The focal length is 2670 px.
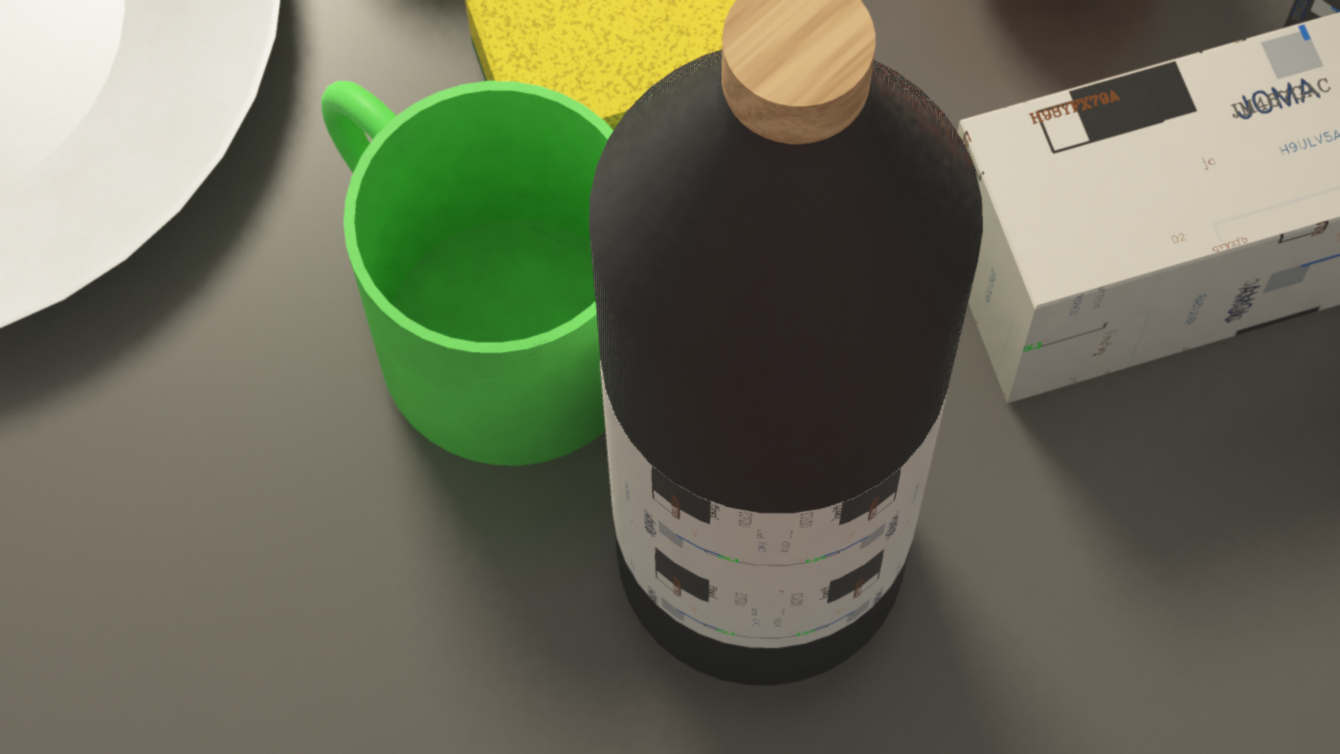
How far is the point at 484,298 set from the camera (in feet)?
2.748

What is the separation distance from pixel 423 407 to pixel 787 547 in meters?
0.164

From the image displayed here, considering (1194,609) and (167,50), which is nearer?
(1194,609)

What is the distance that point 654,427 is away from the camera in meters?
0.629

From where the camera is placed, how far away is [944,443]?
0.822 meters

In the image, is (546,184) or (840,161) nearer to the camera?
(840,161)

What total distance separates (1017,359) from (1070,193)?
0.055 m

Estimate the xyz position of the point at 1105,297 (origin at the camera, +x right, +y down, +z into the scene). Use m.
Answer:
(0.125, -0.023, 0.767)

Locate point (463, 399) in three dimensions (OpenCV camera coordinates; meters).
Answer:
(-0.060, 0.007, 0.773)

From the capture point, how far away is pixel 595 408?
2.631 feet

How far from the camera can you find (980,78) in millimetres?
870

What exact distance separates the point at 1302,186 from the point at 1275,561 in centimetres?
11.6

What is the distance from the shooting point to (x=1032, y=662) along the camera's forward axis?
796 millimetres

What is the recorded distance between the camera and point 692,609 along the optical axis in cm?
74.1

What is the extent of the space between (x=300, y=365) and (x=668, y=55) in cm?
15.0

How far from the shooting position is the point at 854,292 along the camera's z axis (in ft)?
1.847
